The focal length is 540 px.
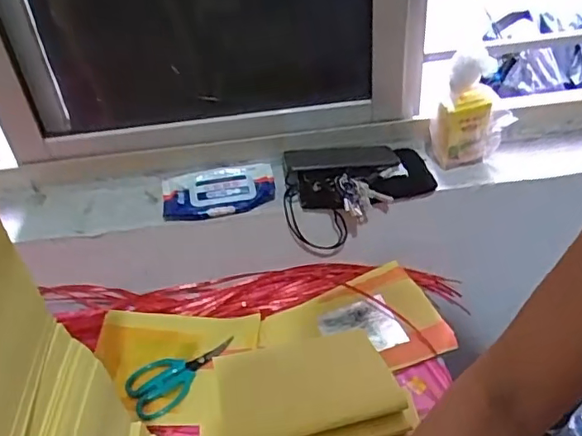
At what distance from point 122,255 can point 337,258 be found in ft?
1.135

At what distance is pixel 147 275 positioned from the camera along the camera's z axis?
0.941 m

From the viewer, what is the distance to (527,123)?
2.680ft

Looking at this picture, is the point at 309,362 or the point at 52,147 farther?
the point at 52,147

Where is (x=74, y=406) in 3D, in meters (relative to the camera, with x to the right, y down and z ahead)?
(-0.172, 0.150, 0.432)

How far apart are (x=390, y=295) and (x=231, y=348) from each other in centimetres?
24.4

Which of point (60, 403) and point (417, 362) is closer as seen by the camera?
point (60, 403)

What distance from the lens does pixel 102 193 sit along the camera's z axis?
0.889 m

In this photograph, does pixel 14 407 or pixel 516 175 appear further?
pixel 516 175

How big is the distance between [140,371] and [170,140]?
341 millimetres

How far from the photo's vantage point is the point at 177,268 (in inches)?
36.47

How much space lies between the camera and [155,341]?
2.577ft

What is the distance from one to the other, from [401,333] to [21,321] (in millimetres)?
508

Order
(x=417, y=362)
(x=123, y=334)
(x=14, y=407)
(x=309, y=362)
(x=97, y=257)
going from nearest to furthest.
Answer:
(x=14, y=407), (x=309, y=362), (x=417, y=362), (x=123, y=334), (x=97, y=257)

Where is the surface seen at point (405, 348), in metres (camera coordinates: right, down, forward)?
(0.155, 0.176, 0.734)

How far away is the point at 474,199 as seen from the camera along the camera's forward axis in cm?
80.8

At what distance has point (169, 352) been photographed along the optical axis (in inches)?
30.90

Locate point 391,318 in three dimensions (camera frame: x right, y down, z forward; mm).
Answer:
(143, 143, 771)

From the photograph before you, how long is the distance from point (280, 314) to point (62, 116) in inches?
18.49

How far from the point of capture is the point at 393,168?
2.594 ft

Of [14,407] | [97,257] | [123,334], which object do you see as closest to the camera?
[14,407]

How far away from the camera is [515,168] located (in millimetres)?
801

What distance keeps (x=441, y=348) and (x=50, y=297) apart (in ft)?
1.933
